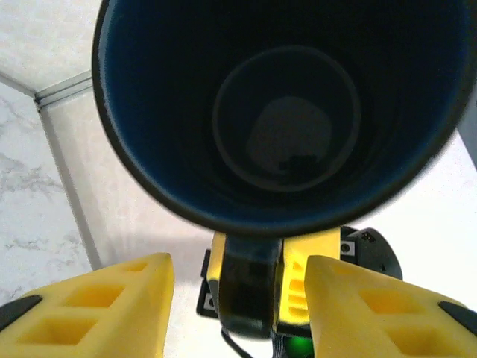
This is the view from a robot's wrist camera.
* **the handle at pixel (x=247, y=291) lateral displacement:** right by 0.2 centimeters
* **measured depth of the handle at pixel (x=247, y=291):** 7.4 centimeters
